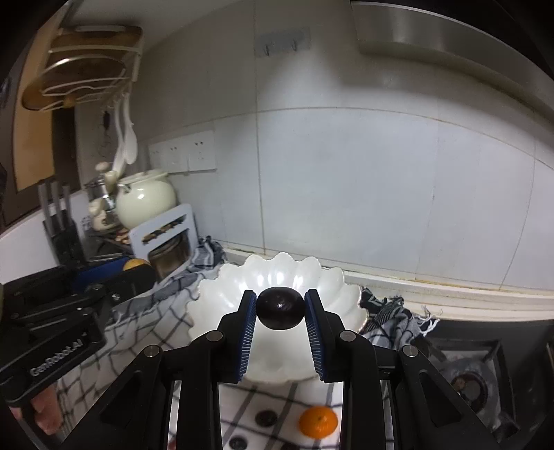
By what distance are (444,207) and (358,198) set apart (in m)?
0.166

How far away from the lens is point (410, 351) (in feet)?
0.205

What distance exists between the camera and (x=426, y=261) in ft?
1.141

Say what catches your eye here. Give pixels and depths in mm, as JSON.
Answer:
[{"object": "dark plum", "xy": [280, 309], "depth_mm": 111}]

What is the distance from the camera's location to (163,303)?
1.261 feet

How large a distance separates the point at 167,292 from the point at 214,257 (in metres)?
0.145

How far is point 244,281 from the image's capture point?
0.414m

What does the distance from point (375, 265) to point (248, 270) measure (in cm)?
25.5

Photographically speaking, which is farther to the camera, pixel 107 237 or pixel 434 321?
pixel 107 237

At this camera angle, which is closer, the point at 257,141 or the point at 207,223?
the point at 257,141

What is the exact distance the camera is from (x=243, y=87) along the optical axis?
338 mm

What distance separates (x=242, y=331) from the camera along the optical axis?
0.082m

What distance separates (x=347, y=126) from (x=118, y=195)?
0.497m

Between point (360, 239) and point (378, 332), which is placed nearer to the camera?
point (378, 332)

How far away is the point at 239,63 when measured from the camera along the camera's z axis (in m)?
0.316

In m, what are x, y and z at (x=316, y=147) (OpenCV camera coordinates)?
(0.063, -0.158, 0.347)

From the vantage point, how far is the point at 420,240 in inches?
13.31

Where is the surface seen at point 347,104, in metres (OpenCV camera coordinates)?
(0.110, -0.221, 0.292)
